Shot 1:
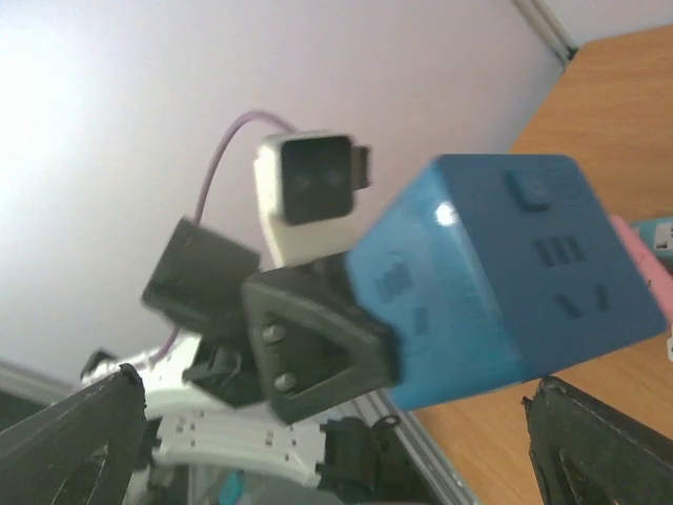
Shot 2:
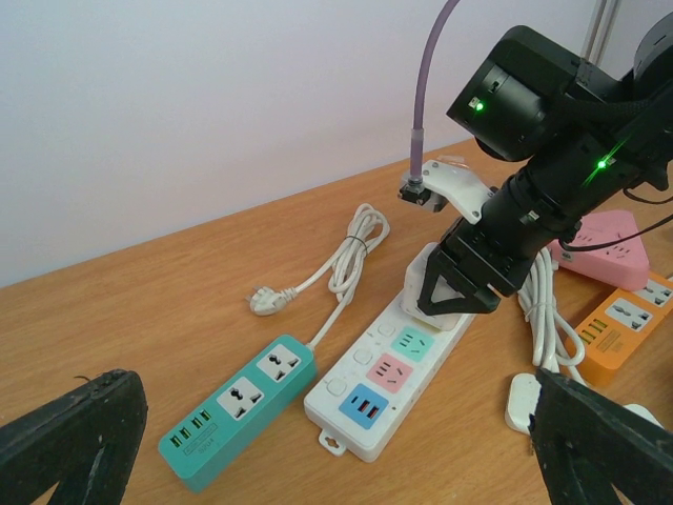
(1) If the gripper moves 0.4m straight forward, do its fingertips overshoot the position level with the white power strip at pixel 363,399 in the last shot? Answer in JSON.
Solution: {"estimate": true}
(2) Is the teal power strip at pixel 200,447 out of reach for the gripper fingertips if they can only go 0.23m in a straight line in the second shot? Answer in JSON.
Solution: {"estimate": true}
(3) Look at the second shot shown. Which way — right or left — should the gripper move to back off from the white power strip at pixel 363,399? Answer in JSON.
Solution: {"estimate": "left"}
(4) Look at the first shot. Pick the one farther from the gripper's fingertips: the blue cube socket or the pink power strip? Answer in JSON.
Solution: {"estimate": "pink power strip"}
